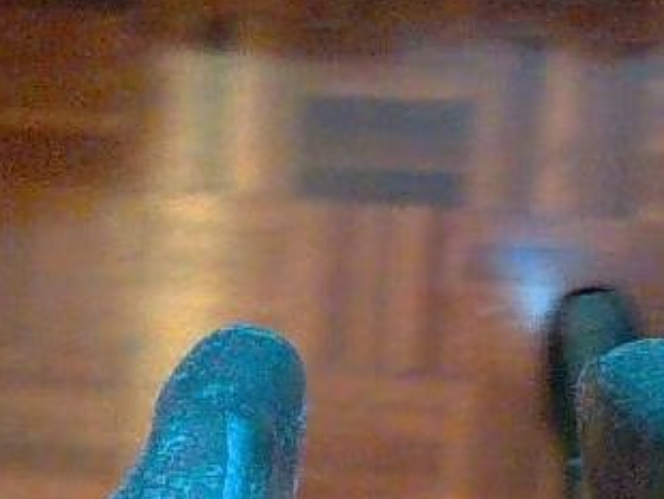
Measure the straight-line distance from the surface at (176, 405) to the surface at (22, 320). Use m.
0.653m.
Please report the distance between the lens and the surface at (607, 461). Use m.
0.093m.
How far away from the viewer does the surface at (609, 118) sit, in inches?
25.2in.
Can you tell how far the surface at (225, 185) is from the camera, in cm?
66.4cm.
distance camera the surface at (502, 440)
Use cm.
65.6cm.
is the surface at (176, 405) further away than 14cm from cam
No.
